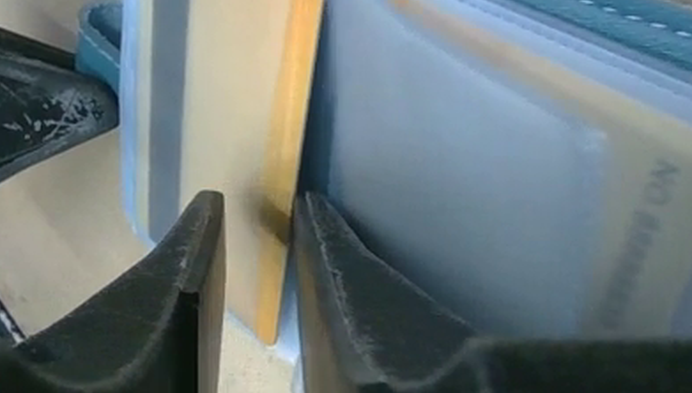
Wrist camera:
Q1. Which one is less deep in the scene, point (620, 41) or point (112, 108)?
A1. Point (620, 41)

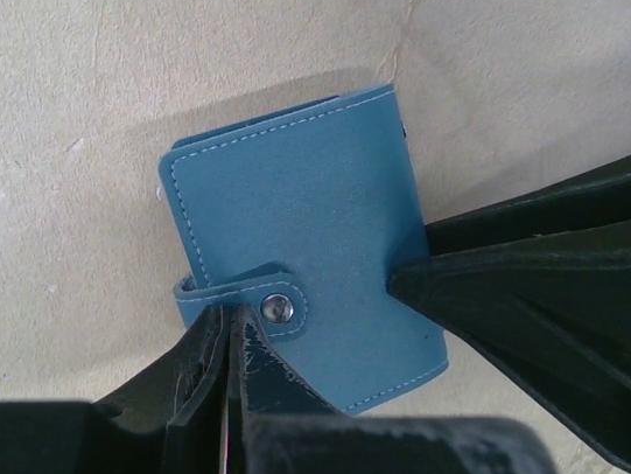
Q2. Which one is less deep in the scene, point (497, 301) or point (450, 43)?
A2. Point (497, 301)

